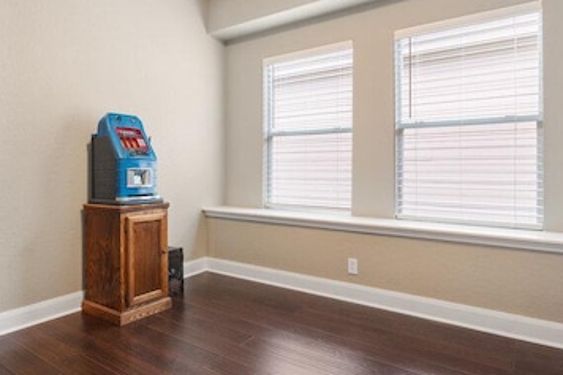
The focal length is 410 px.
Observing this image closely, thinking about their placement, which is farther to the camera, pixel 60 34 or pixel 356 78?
pixel 356 78

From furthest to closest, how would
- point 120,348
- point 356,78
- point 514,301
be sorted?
point 356,78 > point 514,301 > point 120,348

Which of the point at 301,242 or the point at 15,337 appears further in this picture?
the point at 301,242

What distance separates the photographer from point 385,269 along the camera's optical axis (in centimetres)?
344

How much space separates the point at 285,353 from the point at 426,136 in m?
2.06

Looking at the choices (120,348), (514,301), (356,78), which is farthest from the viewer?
(356,78)

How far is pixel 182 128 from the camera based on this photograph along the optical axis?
12.9 ft

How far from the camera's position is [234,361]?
2366mm

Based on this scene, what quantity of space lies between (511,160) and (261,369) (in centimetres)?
231

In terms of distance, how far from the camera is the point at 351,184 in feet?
12.6

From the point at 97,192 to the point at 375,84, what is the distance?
8.17 ft

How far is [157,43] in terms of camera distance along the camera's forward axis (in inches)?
142

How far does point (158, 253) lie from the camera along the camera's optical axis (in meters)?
3.11

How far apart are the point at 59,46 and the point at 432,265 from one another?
3206 mm

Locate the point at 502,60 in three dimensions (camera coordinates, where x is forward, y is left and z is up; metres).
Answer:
(3.27, -1.54, 0.92)

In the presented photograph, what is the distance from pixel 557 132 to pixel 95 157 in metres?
3.24

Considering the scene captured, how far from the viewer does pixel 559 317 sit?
9.55ft

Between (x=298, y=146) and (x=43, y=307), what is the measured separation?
270cm

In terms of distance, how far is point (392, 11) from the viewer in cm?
356

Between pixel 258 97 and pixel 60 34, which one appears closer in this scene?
pixel 60 34

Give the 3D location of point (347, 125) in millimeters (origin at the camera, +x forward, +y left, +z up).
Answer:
(3870, -552, 570)

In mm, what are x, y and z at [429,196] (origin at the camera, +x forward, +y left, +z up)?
(3556, -1133, -67)

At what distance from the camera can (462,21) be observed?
3336mm
